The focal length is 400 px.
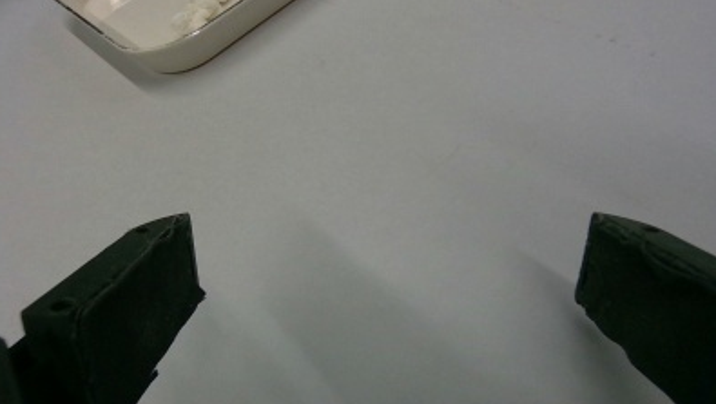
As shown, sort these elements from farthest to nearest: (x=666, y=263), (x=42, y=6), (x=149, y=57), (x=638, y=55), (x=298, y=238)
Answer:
(x=42, y=6), (x=149, y=57), (x=638, y=55), (x=298, y=238), (x=666, y=263)

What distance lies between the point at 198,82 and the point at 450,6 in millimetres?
123

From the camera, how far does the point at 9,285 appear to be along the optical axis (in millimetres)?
134

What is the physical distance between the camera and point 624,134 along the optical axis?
12.7cm

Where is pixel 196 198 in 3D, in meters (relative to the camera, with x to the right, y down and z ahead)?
(-0.059, -0.001, 0.142)

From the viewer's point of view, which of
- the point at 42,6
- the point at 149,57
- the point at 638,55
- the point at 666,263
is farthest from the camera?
the point at 42,6

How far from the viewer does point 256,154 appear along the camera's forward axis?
0.490ft

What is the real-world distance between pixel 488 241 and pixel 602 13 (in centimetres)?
11.9

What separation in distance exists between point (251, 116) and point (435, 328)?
0.366ft

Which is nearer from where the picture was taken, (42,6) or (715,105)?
(715,105)

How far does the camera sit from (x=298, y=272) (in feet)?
0.39

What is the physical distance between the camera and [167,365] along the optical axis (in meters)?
0.11

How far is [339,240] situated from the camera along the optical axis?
12.3 centimetres

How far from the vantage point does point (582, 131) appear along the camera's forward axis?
131 mm

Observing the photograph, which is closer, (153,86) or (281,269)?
(281,269)

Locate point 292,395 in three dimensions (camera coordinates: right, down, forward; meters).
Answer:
(-0.017, 0.049, 0.099)

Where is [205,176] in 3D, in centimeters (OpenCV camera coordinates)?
(-5.8, -1.0, 14.8)

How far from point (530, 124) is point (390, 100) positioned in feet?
0.17

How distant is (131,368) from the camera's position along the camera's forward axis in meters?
0.07

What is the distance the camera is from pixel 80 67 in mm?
209

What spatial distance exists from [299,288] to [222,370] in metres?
0.03

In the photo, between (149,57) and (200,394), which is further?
(149,57)

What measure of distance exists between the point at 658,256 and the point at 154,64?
201mm
